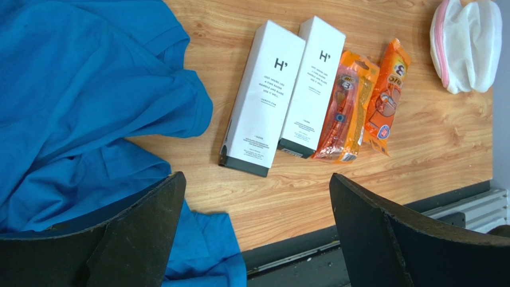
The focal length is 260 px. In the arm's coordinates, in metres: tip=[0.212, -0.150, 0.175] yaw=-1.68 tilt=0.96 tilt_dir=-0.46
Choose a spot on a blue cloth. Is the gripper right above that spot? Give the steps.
Blue cloth: pixel (89, 89)
Spot straight below the gripper: (194, 161)
Error right in the picture ≈ -0.101 m
Error up in the picture ≈ 0.066 m
Picture right, in the arm's axes = (cos(yaw), sin(yaw)) = (cos(-1.68), sin(-1.68)) = (-0.109, -0.994)
Picture up, in the arm's axes = (-sin(yaw), cos(yaw)) = (0.994, -0.109)
Move = error right × picture right + error up × picture up = -0.101 × (-0.109, -0.994) + 0.066 × (0.994, -0.109) = (0.077, 0.093) m
New position = tip + move = (0.212, -0.150) + (0.077, 0.093) = (0.289, -0.057) m
Length of the move = √(0.077² + 0.093²) = 0.121 m
Lined up (within 0.02 m)? 0.121 ≥ 0.02, so no
